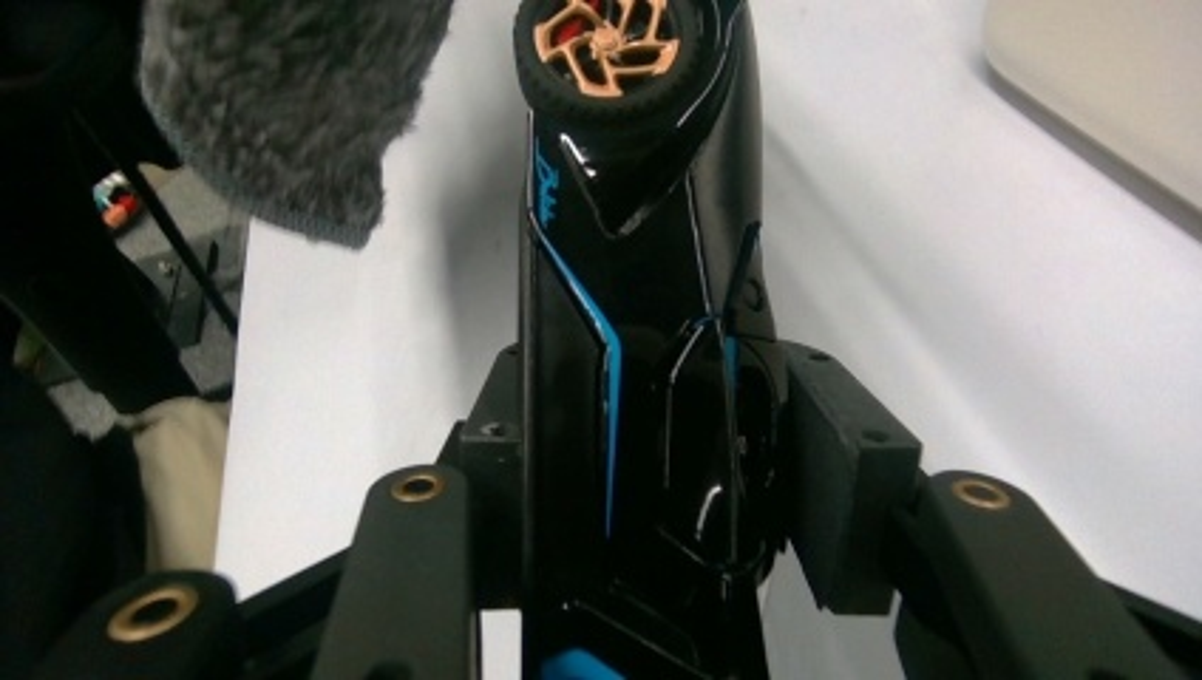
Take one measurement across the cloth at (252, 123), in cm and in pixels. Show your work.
Actual size: about 4.2 cm
Endpoints: (160, 123), (406, 123)
Size in the image = 406 - 160 = 246 px
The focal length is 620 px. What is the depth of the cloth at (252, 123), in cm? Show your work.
Distance from the camera = focal length * actual size / size in the image = 620 * 4.2 / 246 = 10.6 cm
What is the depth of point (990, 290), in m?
0.173
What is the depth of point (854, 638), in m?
0.124
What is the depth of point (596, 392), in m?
0.076
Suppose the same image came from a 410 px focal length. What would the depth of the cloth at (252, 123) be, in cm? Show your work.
Distance from the camera = focal length * actual size / size in the image = 410 * 4.2 / 246 = 7.0 cm
